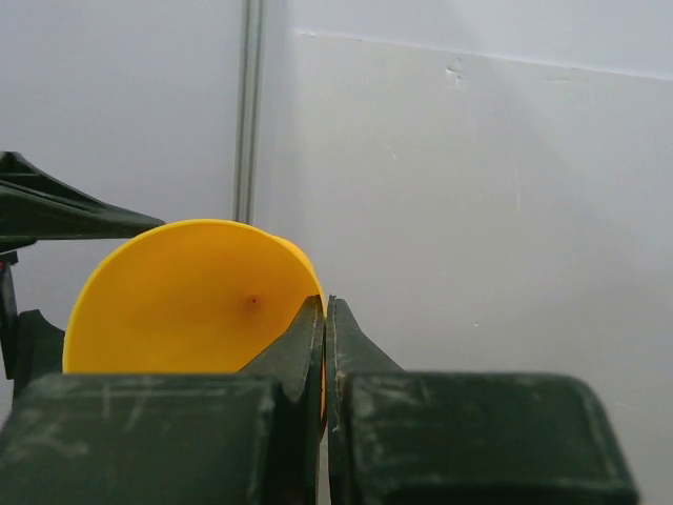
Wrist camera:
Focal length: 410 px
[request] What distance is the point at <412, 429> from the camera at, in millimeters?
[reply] 31 mm.
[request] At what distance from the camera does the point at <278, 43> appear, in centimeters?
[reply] 69.6 cm.
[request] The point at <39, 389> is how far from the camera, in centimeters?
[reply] 3.4 cm.
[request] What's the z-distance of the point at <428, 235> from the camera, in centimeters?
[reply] 61.1 cm.
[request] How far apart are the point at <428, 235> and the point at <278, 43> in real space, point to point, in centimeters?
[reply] 41.2 cm.
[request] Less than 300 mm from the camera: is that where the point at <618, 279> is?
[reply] No.
